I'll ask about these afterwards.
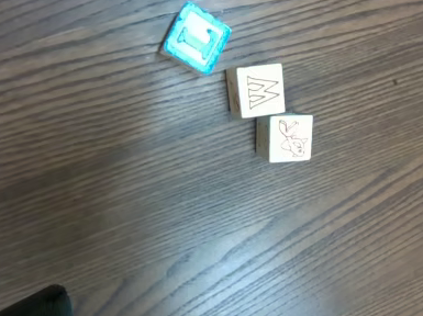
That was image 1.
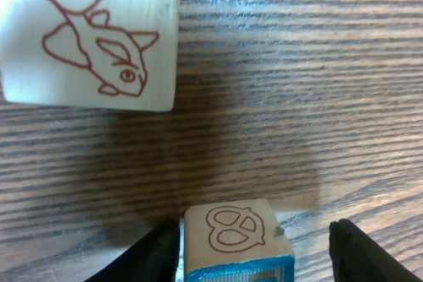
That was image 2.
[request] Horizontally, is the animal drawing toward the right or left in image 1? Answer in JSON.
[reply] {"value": "right"}
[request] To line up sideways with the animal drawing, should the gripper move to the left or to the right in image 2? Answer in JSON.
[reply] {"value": "left"}
